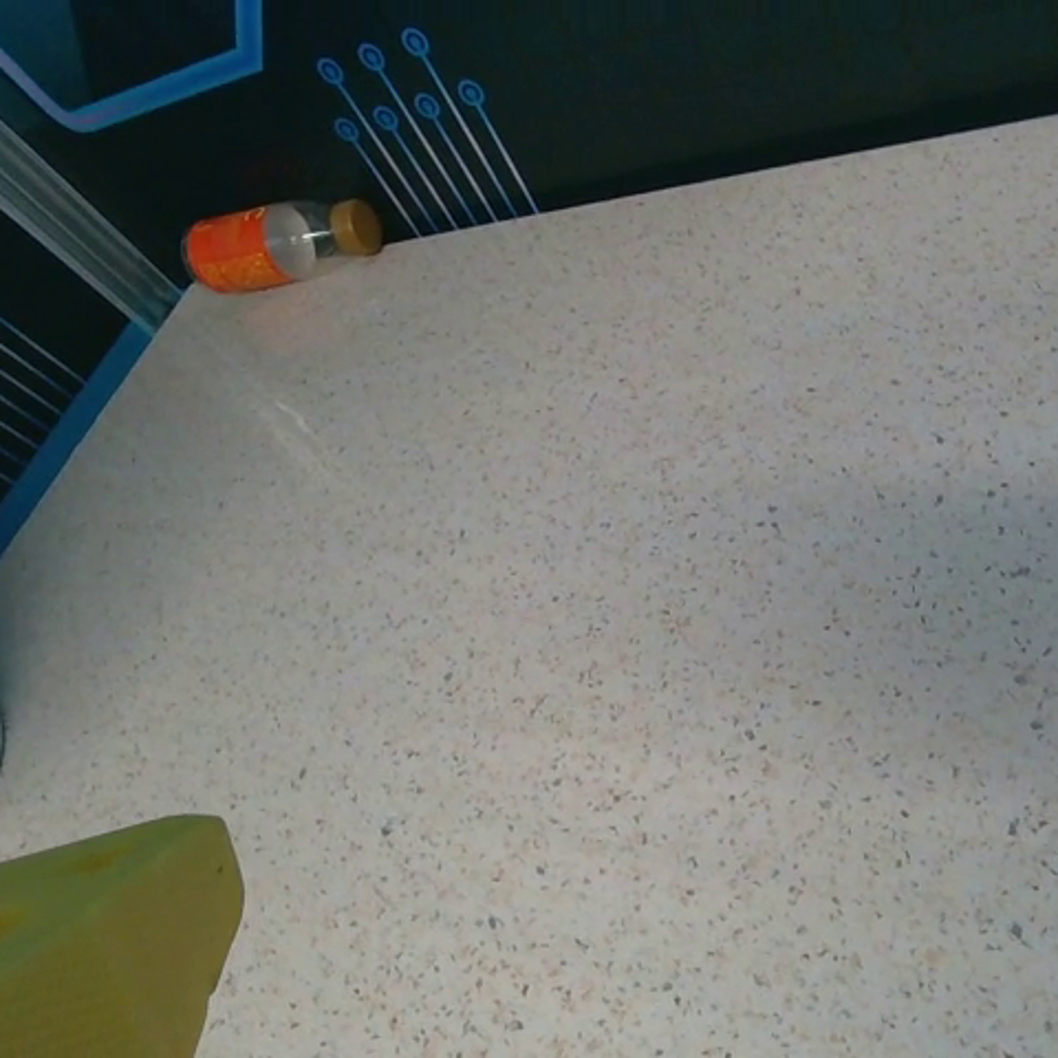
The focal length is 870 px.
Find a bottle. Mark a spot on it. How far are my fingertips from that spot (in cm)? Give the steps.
Where the fingertips would meet: at (661, 858), depth: about 9.3 cm
Bottle: at (276, 243), depth: about 65.2 cm
Ahead = object depth - fingertip depth = 65.2 - 9.3 = 55.9 cm
Right of the fingertips: about -28.4 cm
Down from the fingertips: about -25.8 cm
Straight-line distance = sqrt(ahead^2 + right^2 + down^2) = sqrt(55.9^2 + (-28.4)^2 + (-25.8)^2) = 67.8 cm
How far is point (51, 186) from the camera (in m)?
0.718
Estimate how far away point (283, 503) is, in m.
0.537
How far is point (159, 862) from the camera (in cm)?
8.0
